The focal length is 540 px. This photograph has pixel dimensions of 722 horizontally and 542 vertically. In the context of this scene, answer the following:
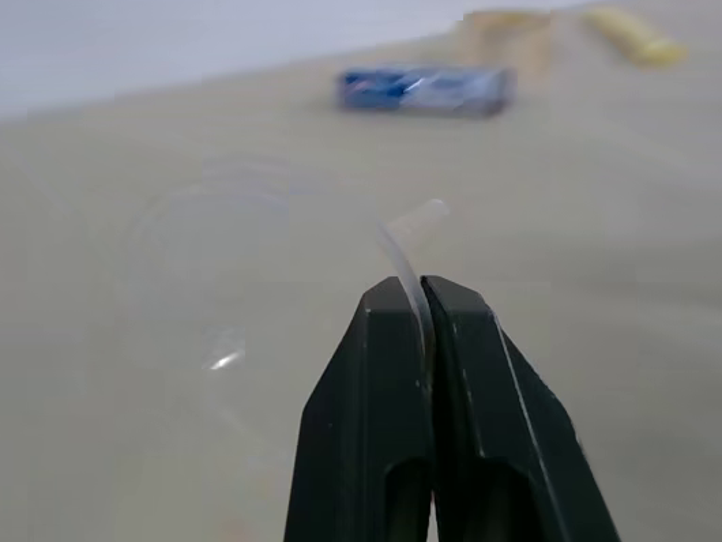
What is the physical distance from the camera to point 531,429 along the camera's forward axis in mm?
61

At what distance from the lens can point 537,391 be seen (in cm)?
6.6

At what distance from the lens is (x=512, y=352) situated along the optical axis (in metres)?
0.070

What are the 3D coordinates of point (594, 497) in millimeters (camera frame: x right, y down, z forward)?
(25, 25, 58)

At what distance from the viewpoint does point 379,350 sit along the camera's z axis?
6.9 centimetres

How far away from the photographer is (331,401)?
66 millimetres

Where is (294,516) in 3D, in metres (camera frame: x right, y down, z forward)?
(-0.007, 0.026, 0.058)

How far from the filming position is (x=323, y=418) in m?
0.064

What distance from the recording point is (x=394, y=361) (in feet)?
0.220

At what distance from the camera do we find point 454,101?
47.2 centimetres

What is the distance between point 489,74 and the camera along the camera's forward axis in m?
0.455
